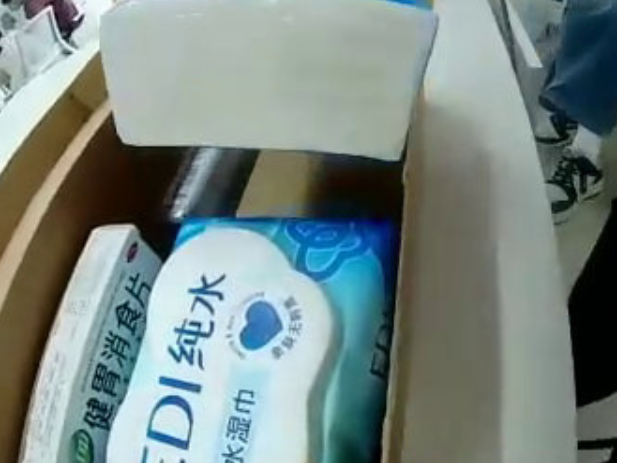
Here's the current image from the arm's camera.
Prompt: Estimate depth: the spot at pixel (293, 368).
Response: 11.1 centimetres

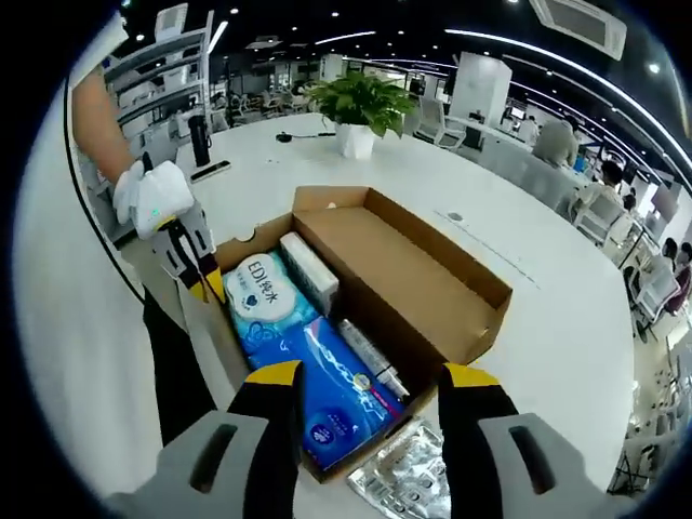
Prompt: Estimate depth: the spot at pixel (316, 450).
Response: 14.3 centimetres

